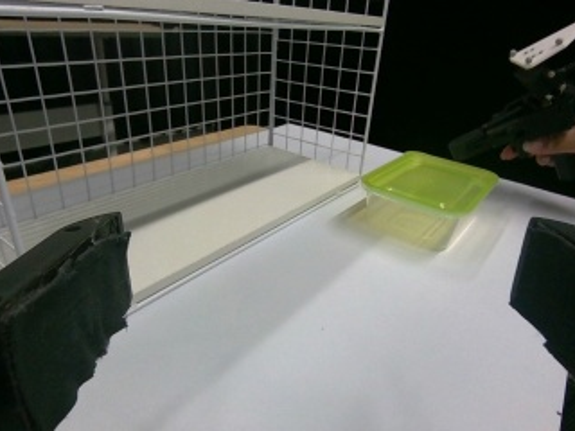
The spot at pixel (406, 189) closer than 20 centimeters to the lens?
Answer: no
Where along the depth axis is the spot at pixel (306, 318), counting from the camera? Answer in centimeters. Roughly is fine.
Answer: 28
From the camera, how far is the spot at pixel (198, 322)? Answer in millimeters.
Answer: 273
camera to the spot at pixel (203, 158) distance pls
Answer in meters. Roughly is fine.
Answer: 0.53
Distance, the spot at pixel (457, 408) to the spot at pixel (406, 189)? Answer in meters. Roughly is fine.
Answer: 0.24
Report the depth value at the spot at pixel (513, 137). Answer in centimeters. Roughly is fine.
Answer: 44
